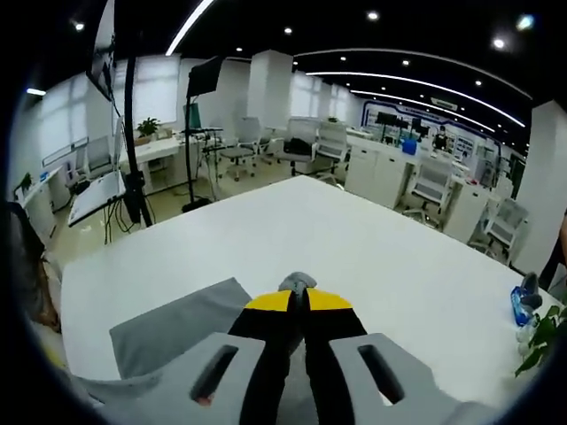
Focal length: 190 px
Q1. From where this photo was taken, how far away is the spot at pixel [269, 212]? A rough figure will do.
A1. 25 in.

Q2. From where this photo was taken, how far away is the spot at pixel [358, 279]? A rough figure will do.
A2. 16 in.

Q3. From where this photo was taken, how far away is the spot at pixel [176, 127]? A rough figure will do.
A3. 131 in.

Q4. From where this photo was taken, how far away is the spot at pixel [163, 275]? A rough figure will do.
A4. 13 in.

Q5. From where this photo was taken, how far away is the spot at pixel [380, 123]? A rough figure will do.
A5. 184 in.

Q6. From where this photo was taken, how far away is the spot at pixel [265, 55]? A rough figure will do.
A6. 123 in.

